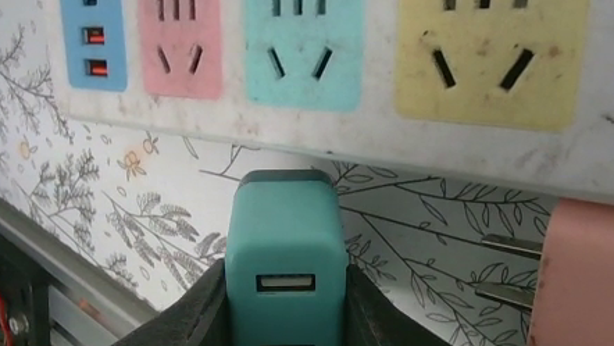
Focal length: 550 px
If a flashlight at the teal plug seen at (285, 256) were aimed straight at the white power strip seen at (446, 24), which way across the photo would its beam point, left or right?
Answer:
right
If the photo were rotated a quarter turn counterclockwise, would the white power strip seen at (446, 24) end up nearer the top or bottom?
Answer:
top
